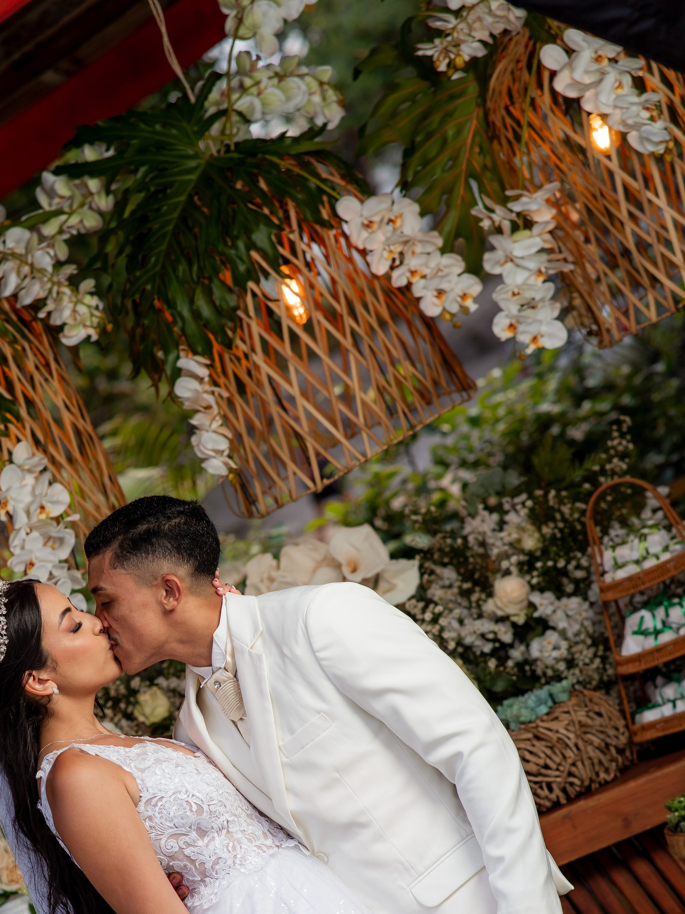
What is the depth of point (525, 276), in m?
5.71
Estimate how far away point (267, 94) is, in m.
5.88
